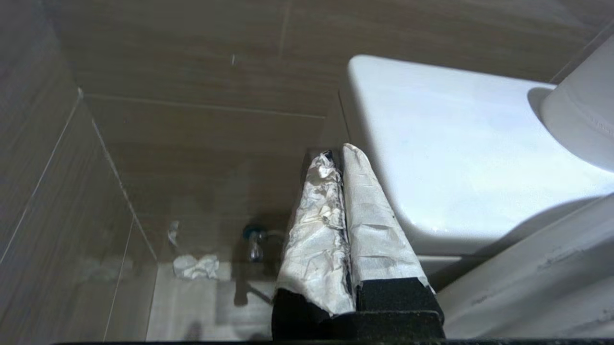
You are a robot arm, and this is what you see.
(1) Between the spot at [404, 183] and the spot at [600, 129], which is further from where the shot was taken?
Solution: The spot at [600, 129].
(2) I want to know how far the spot at [529, 157] is from the camera. Round it.
Solution: 25 centimeters.
(3) Distance of the spot at [247, 306] from camera < 37 centimeters? True or false?
Solution: False.
(4) Tell me which of the spot at [202, 279] and the spot at [541, 72] sits nearer to the lens.
Solution: The spot at [541, 72].
